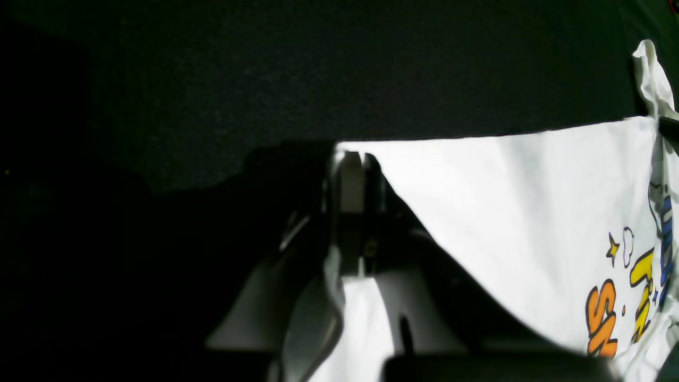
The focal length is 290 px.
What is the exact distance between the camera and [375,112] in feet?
0.435

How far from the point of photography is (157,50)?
0.304ft

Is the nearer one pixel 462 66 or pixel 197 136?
pixel 197 136

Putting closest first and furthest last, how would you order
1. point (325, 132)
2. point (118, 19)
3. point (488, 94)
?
1. point (118, 19)
2. point (325, 132)
3. point (488, 94)

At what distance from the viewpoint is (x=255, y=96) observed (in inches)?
4.25

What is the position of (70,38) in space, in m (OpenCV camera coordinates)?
(-0.080, -0.045, 0.082)

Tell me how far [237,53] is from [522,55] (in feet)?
0.571

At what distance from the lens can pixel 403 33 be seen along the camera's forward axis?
13.8 centimetres

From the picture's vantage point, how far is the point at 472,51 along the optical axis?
161 millimetres

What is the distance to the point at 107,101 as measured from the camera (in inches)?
3.46

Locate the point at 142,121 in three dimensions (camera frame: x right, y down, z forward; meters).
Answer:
(-0.065, -0.023, 0.092)

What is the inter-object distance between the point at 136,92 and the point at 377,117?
3.62 inches

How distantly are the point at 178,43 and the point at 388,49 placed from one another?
87mm

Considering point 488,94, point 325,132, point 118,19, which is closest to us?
point 118,19

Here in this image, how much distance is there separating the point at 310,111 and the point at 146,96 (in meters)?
0.056

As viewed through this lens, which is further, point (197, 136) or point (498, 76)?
point (498, 76)

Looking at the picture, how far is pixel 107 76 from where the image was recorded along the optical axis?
0.087 meters

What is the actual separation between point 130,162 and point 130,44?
0.121 ft

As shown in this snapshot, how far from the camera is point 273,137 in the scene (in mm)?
110

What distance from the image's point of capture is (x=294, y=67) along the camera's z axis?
4.49 inches

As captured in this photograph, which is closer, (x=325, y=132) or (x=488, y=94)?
(x=325, y=132)

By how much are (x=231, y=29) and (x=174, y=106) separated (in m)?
0.034

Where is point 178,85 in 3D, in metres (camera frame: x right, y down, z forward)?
(-0.056, -0.037, 0.096)
